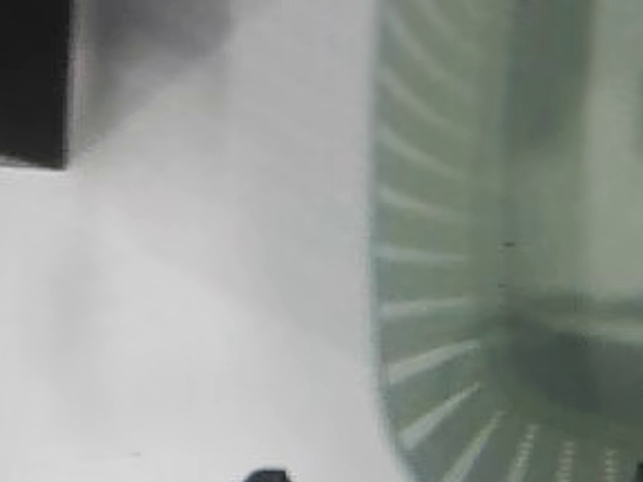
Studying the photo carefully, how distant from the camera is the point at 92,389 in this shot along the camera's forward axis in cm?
30.4

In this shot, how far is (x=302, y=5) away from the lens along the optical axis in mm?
296

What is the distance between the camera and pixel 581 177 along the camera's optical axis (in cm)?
27.8

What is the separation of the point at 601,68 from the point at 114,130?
0.13 metres

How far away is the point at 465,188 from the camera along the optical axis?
10.98 inches

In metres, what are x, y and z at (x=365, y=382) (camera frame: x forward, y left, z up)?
(0.288, -0.011, -0.037)

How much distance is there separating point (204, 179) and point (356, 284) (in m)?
0.05

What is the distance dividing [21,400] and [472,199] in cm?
13.3

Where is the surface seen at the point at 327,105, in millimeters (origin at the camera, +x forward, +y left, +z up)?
(293, -2, 36)

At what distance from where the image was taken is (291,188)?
29.5 centimetres

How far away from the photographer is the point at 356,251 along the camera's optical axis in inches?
11.41

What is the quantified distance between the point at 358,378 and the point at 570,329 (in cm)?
5.7

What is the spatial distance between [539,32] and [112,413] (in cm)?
15.2

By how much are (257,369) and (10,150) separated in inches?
3.21

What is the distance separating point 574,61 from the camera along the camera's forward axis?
0.919ft

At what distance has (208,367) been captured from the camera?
29.7cm

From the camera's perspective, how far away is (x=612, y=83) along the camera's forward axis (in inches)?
10.94

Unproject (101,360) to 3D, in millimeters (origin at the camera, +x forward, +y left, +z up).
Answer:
(303, 58, -32)

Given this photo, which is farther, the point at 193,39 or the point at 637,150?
the point at 193,39
